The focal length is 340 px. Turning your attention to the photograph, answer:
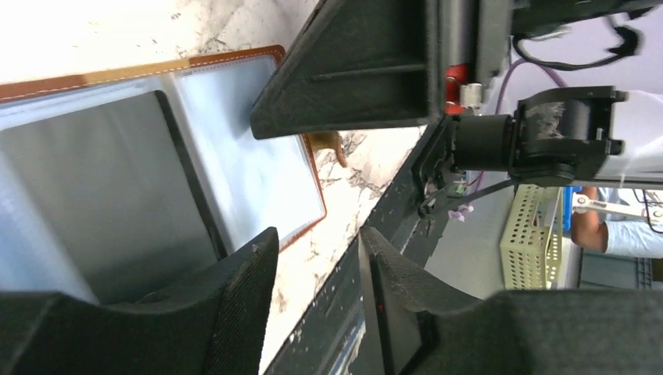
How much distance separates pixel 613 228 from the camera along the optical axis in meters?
1.248

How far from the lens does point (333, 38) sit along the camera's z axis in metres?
0.132

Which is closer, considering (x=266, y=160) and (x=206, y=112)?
(x=206, y=112)

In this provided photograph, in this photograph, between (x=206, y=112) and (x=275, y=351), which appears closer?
(x=206, y=112)

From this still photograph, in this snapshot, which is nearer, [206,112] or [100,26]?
[100,26]

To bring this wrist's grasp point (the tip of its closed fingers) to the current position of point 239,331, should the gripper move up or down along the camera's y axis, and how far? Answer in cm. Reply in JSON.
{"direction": "down", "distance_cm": 1.7}

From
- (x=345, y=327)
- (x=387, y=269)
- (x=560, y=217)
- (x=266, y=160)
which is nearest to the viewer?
(x=387, y=269)

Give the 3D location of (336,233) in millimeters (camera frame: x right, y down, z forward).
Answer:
(1, 30, 239)

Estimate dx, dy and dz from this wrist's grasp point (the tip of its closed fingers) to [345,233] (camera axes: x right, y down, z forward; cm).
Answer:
(1.5, 1.2, 9.8)

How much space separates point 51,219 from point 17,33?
2.27 inches

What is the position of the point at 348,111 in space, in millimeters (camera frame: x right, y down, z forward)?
(6, -35, 146)

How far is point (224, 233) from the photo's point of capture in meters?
0.164

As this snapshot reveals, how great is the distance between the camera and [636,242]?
124.0 cm

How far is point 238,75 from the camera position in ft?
0.537

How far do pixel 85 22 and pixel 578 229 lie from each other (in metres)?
1.594

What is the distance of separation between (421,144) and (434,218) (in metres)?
0.084

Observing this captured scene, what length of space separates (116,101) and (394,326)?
123mm

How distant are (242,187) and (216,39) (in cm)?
7.0

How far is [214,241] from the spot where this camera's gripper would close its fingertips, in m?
0.051

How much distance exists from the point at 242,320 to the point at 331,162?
0.495ft

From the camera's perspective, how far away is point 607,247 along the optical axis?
129.8 centimetres

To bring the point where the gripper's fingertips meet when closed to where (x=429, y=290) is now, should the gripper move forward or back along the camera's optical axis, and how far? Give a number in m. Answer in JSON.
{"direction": "back", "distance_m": 0.071}

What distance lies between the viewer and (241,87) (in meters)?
0.165

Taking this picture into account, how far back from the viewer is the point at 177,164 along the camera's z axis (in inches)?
5.61

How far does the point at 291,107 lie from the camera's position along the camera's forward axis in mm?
148

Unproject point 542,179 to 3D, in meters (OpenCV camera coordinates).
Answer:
(0.198, -0.012, 0.319)

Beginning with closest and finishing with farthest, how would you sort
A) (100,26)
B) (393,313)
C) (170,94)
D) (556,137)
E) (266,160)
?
(393,313) < (100,26) < (170,94) < (266,160) < (556,137)
